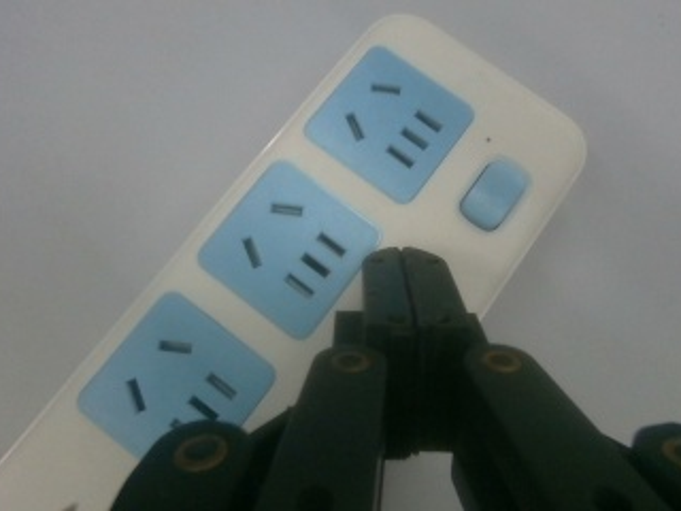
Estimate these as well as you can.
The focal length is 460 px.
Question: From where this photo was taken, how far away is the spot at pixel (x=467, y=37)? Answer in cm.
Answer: 15.9 centimeters.

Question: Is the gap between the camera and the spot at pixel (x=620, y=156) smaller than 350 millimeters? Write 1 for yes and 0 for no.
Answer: 1

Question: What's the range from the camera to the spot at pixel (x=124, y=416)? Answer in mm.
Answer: 105 millimeters.

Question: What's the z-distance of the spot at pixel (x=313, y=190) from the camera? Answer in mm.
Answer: 115 millimeters.

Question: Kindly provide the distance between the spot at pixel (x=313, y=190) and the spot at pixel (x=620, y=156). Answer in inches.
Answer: 4.3 inches.

